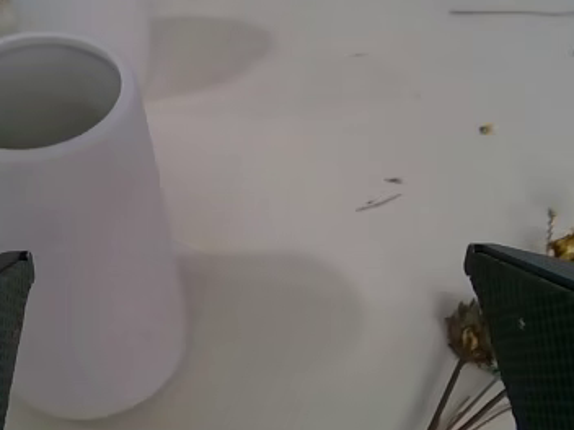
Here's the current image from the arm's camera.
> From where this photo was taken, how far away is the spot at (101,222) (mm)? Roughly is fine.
180
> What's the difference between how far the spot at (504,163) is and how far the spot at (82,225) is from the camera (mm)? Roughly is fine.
181
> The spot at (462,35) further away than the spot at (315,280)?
Yes.
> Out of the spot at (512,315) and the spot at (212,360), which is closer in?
spot at (512,315)
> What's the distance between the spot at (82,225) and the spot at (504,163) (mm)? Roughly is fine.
251
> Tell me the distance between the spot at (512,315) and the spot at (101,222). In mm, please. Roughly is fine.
120
